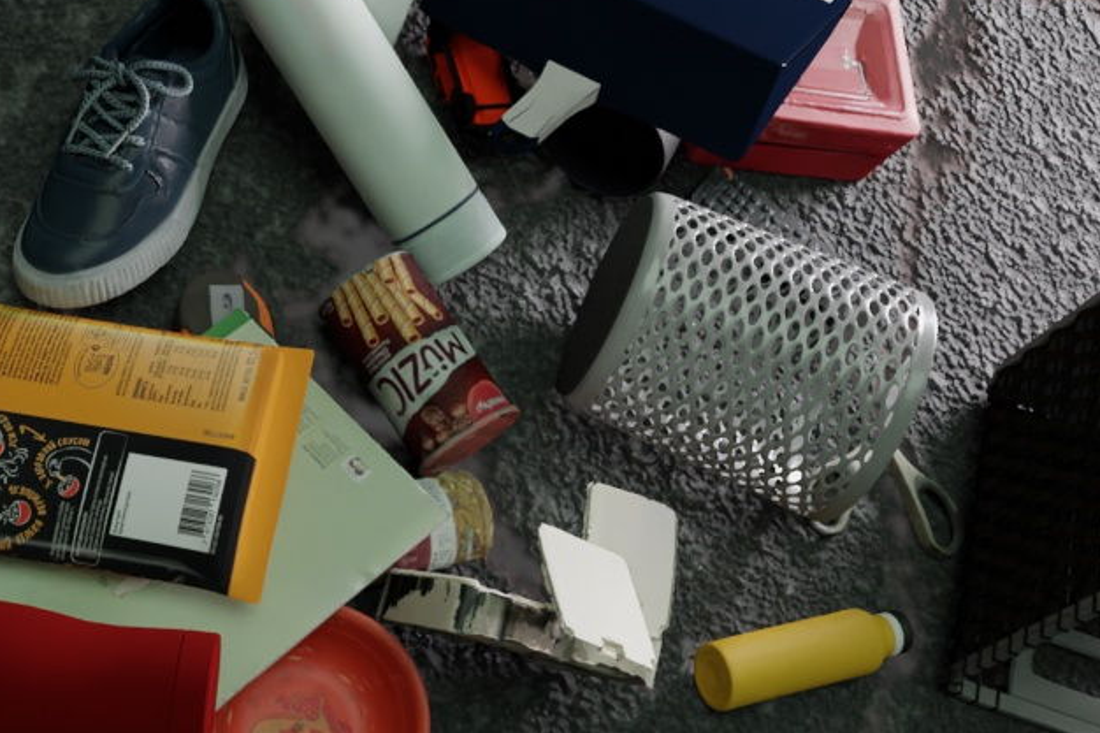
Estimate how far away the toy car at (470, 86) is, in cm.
107.7
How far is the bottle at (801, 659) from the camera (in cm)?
101.2
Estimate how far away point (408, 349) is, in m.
0.943
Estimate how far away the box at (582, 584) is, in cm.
87.6
